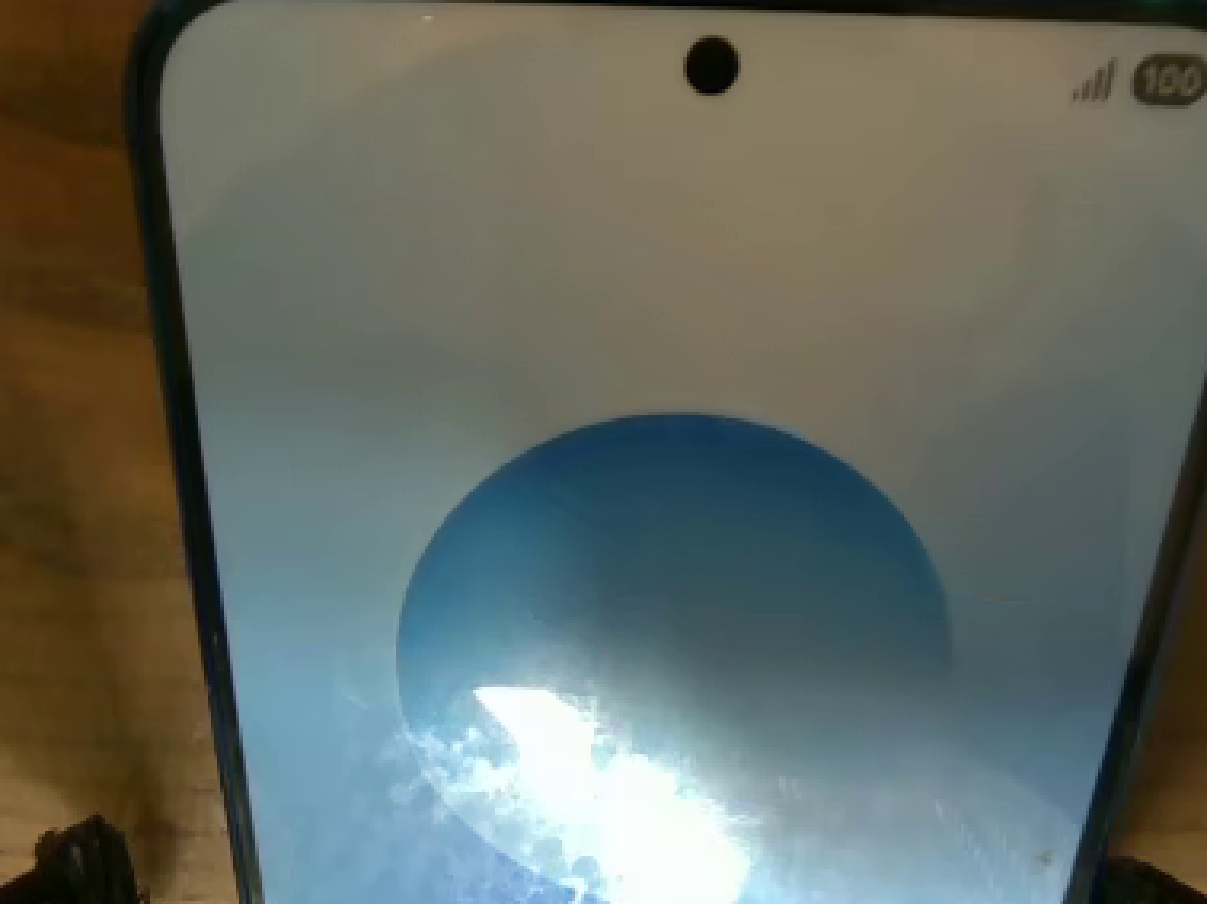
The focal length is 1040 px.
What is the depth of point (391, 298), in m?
0.071
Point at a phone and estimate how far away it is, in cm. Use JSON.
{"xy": [707, 301], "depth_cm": 7.0}
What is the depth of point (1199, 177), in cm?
6.8
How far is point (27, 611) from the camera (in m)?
0.089
